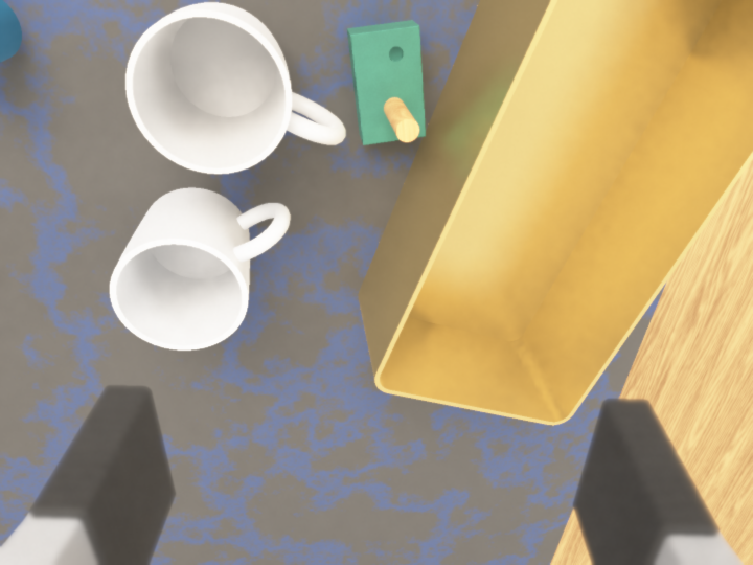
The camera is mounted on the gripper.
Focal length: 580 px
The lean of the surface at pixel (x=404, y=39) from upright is 90°.
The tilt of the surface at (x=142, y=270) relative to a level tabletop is 87°.
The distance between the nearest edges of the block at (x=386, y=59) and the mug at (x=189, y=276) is 0.06 m.
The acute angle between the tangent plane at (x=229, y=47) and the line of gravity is 90°.
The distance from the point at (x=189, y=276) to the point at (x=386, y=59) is 0.21 m.
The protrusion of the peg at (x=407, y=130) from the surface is 0.05 m.
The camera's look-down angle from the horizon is 57°.
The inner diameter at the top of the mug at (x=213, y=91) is 0.07 m.
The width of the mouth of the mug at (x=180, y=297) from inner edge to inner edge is 0.07 m.
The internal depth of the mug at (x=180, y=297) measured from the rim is 0.08 m.
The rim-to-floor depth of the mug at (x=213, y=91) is 0.08 m.
